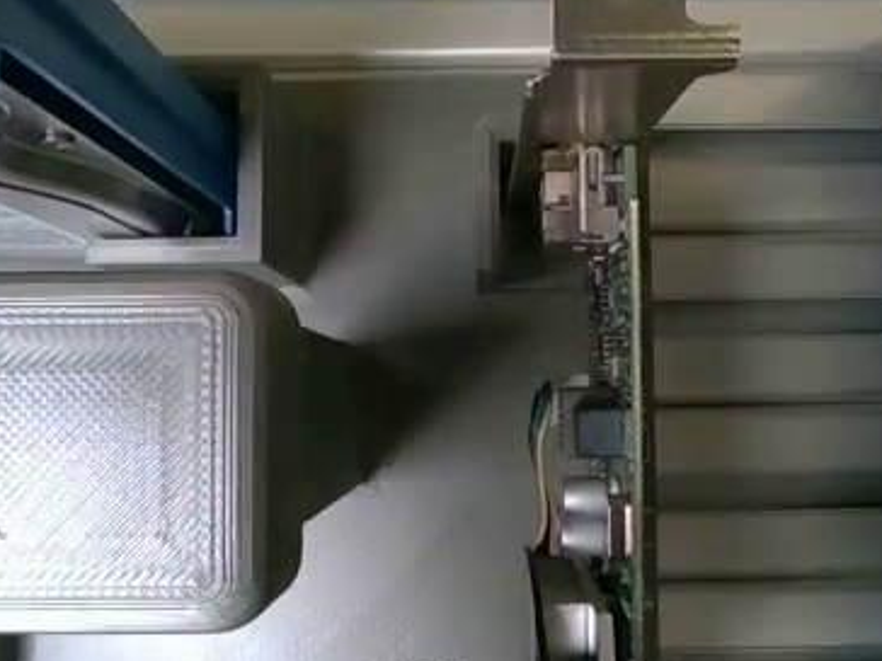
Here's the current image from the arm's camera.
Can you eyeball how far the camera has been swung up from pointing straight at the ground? 5°.
